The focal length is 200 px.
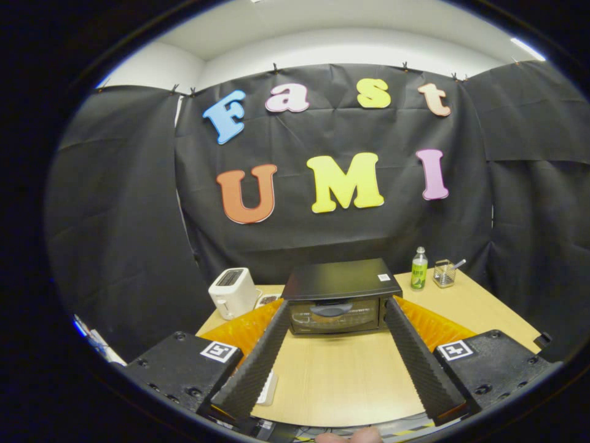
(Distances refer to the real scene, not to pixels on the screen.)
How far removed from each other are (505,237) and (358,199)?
96.7 cm

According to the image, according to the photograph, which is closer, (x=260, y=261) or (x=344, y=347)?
(x=344, y=347)

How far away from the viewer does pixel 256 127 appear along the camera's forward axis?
962 mm

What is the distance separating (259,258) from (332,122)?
911 millimetres

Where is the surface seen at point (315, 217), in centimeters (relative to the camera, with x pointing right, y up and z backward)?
(10.2, 2.3, -98.5)

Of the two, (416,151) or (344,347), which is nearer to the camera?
(344,347)

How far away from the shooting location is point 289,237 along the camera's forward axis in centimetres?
101.4

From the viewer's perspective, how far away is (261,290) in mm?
896

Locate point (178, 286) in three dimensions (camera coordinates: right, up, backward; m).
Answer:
(-0.681, -0.396, -0.906)

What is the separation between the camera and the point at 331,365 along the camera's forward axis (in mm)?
388

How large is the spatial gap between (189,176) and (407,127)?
1267 millimetres

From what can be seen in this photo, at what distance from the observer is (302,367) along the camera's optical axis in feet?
1.301

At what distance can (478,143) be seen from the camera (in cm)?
70.4

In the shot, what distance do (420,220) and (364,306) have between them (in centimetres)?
69.8

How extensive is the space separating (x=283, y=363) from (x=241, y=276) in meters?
0.414

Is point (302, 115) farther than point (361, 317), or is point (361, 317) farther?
point (302, 115)

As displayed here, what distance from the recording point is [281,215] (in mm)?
1008

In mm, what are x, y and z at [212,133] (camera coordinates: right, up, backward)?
(-525, 589, -998)

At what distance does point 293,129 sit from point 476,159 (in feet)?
3.570

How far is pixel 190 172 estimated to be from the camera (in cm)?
102.1

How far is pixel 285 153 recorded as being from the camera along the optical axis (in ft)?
3.157
